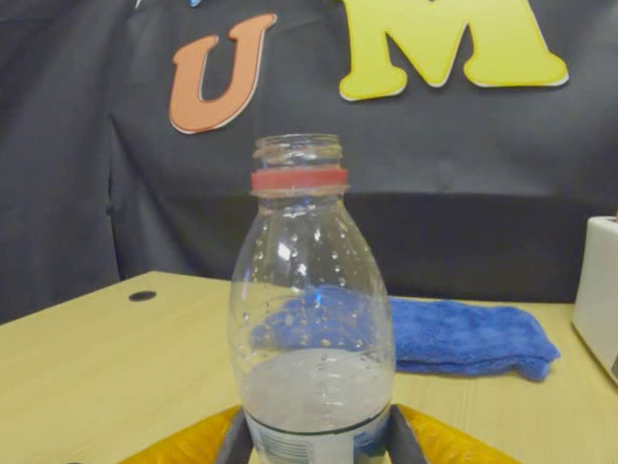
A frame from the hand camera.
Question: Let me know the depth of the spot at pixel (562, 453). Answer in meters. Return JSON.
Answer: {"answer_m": 0.160}

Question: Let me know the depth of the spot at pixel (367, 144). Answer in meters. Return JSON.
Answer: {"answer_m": 0.515}

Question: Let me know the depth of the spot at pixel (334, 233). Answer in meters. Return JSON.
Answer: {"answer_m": 0.105}

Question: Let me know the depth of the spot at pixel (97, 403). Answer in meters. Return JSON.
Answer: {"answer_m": 0.272}

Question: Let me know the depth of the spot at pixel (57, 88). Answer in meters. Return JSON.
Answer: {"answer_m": 0.757}

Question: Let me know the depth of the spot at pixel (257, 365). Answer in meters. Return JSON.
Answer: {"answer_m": 0.100}

